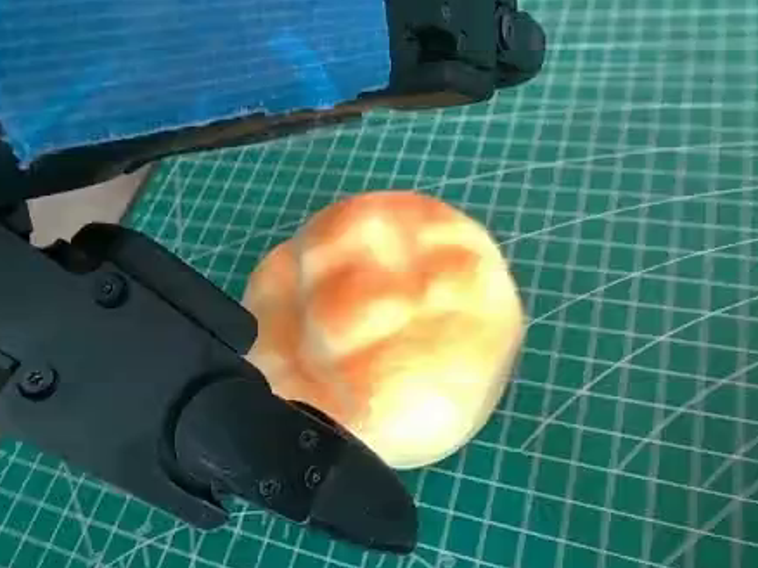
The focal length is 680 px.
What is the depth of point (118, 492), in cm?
20.4
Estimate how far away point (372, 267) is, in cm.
16.9
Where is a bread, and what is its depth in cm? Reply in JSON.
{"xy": [386, 310], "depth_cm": 16.3}
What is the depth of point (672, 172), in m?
0.217
